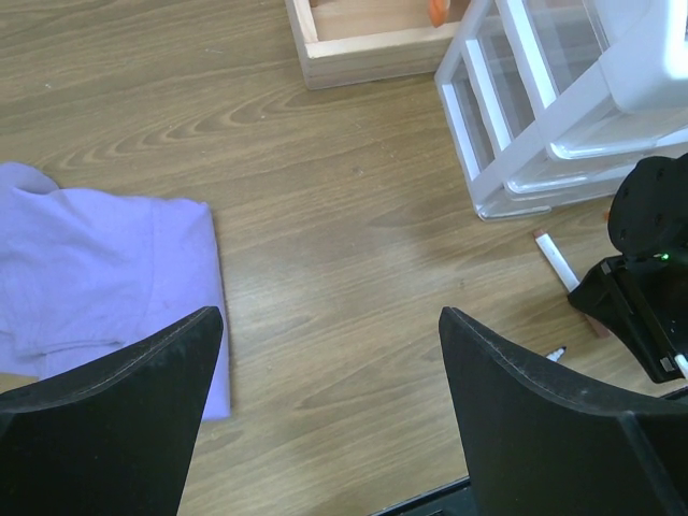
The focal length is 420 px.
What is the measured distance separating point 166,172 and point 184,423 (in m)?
0.337

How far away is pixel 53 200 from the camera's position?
33.0 cm

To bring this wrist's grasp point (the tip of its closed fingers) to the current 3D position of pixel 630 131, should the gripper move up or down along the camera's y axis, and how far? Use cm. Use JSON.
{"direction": "up", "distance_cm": 10.4}

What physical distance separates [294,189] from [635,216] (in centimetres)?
28.0

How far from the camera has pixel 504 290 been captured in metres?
0.412

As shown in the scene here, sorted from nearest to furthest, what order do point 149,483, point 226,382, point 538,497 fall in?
point 538,497 < point 149,483 < point 226,382

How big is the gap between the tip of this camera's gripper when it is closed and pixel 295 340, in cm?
24.2

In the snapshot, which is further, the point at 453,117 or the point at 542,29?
the point at 453,117

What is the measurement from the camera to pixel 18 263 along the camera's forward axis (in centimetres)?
34.6

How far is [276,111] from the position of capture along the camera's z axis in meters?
0.424

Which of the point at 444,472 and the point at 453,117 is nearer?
the point at 444,472

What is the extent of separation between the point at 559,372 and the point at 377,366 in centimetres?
30.7

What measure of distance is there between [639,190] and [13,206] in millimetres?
442

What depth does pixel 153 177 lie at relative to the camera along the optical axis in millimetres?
399

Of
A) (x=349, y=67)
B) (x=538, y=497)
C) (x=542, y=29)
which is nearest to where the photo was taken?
(x=538, y=497)

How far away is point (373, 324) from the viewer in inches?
15.46

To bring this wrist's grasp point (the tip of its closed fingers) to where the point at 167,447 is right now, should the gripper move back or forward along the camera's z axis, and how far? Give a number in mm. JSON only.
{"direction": "back", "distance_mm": 42}

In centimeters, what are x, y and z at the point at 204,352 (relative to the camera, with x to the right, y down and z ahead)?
(-4.6, 2.9, 13.5)

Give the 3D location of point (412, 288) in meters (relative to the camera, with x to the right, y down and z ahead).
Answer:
(0.062, 0.024, 0.403)

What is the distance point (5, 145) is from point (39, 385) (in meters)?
0.425

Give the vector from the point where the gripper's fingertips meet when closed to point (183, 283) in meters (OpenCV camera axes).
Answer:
(-0.130, -0.002, 0.200)

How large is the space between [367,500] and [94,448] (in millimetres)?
340

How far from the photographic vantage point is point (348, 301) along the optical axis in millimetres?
394

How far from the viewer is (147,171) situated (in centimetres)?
39.9

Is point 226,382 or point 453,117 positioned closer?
point 226,382

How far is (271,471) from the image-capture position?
35.9 centimetres

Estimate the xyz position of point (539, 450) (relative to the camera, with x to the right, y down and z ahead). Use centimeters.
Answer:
(3.4, 3.3, 7.4)
